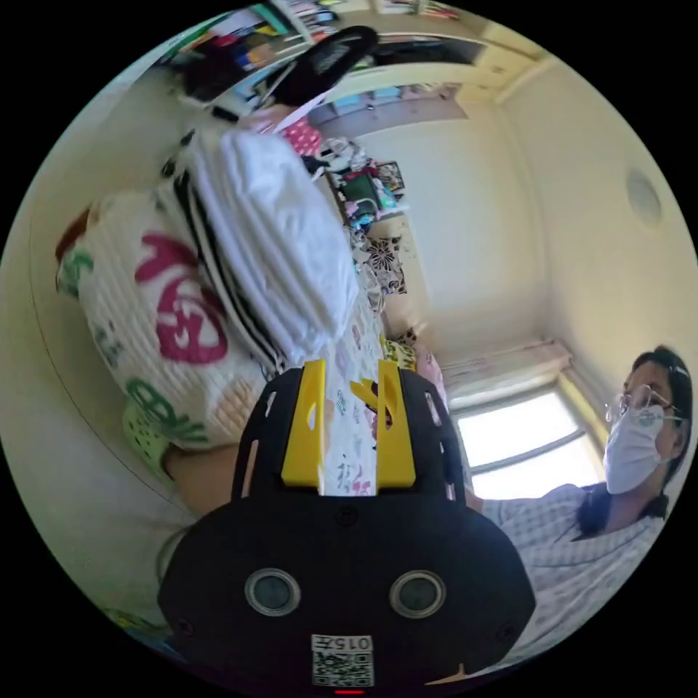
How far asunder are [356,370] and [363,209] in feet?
5.188

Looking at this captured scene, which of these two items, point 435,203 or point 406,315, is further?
point 406,315

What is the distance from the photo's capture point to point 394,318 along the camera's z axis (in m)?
2.493

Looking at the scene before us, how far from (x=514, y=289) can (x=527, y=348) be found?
828mm

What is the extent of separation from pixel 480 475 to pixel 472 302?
2.034 m

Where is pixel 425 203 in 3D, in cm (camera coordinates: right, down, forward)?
(79.6, -167.2, 178.6)

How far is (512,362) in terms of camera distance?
2.133 metres

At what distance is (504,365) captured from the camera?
2153 mm

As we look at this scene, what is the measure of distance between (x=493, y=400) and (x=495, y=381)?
28.2 cm

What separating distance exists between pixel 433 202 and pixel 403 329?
1.579 metres

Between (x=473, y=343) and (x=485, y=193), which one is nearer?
(x=485, y=193)

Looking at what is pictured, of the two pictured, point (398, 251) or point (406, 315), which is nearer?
point (398, 251)

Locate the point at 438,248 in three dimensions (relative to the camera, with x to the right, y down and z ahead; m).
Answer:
(0.991, -1.243, 2.050)

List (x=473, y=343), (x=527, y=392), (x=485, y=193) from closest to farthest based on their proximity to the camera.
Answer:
(x=485, y=193), (x=527, y=392), (x=473, y=343)

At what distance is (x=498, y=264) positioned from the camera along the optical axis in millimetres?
1991

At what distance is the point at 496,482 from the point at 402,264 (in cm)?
250.8

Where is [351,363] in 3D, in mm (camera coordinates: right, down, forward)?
(-6, 33, 846)

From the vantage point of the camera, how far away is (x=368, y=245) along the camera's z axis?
1789 mm

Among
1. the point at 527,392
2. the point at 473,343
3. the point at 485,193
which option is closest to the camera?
the point at 485,193

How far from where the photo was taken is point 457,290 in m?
2.285

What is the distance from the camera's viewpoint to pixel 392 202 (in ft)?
5.362

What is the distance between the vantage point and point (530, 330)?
92.78 inches

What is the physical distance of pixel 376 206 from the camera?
5.195 ft
